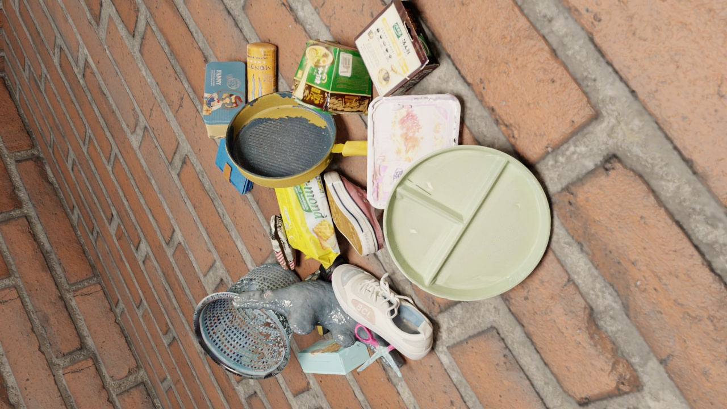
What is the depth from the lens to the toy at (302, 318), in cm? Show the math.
Edge pixels: (233, 301), (355, 335)
True span across the line of sight ≈ 25.4 cm
Apparent span = √((355 − 233)² + (335 − 301)²) = 127 px
Focal length ≈ 520 px
Depth = focal length × true span ÷ apparent span = 520 × 25.4 ÷ 127 = 104.0 cm
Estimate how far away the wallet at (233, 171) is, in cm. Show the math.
Edge pixels: (219, 141), (251, 189)
True span across the line of sight ≈ 14.2 cm
Apparent span = √((251 − 219)² + (189 − 141)²) = 58 px
Depth = focal length × true span ÷ apparent span = 520 × 14.2 ÷ 58 = 127.3 cm
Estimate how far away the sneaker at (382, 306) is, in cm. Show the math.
Edge pixels: (333, 271), (433, 341)
True span across the line of sight ≈ 22.6 cm
Apparent span = √((433 − 333)² + (341 − 271)²) = 122 px
Depth = focal length × true span ÷ apparent span = 520 × 22.6 ÷ 122 = 96.3 cm
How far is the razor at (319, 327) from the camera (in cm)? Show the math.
Edge pixels: (312, 273), (328, 333)
True span across the line of sight ≈ 13.8 cm
Apparent span = √((328 − 312)² + (333 − 273)²) = 62 px
Depth = focal length × true span ÷ apparent span = 520 × 13.8 ÷ 62 = 115.7 cm
